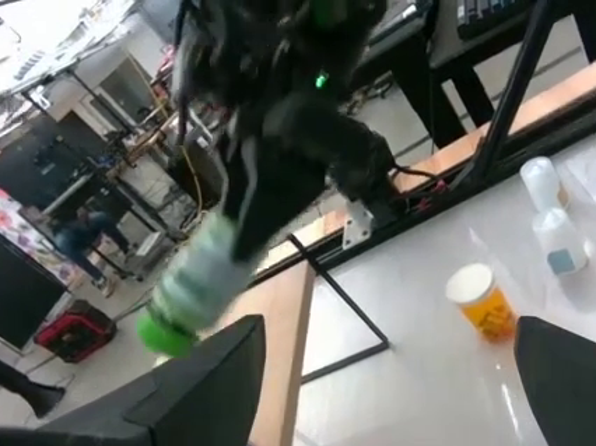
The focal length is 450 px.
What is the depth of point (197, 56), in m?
0.273
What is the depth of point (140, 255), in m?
4.157
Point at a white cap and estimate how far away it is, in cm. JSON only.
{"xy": [469, 284], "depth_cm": 40.5}
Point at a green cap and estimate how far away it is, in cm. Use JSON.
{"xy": [165, 340], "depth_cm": 30.6}
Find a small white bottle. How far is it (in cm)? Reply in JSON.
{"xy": [540, 179], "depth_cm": 47.4}
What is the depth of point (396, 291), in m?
0.570
